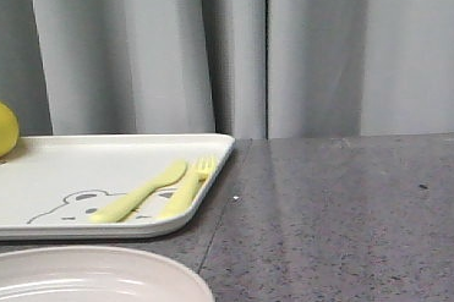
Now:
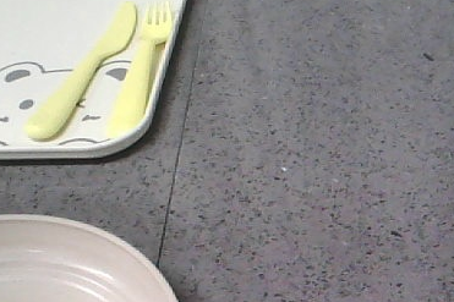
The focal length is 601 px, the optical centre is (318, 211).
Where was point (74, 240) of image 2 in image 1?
[124, 265]
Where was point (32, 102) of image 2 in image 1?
[96, 209]
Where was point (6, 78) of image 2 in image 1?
[76, 198]
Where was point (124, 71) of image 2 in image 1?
[172, 193]
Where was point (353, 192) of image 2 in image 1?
[359, 256]
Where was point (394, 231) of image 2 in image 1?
[394, 277]
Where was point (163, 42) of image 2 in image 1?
[206, 176]
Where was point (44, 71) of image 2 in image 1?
[108, 194]
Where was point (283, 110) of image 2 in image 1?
[301, 214]
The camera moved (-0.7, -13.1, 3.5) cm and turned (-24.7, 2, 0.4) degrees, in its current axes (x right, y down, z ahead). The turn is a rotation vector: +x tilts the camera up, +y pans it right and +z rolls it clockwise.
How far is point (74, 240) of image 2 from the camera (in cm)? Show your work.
Match in image 1: (124, 265)
Lens distortion: small
With the camera's turn undone = (124, 265) rotated by (24.7, -2, -0.4) degrees = (88, -2)
Parallax in y = -2 - 240 = -242 px
Pixels from centre = -2 - 211 = -213 px
Depth = (focal length * move down - pixels from centre * move ahead) / parallax = (601 * (-13.1) - (-213) * 3.5) / (-242) = (-7873.1 - (-745.5)) / (-242) = -7127.6 / (-242) = 29.5 cm
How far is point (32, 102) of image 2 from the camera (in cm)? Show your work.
Match in image 1: (96, 209)
Lens distortion: small
With the camera's turn undone = (96, 209) rotated by (24.7, -2, -0.4) degrees = (46, -68)
Parallax in y = -68 - 102 = -170 px
Pixels from centre = -68 - 211 = -279 px
Depth = (focal length * move down - pixels from centre * move ahead) / parallax = (601 * (-13.1) - (-279) * 3.5) / (-170) = (-7873.1 - (-976.5)) / (-170) = -6896.6 / (-170) = 40.6 cm
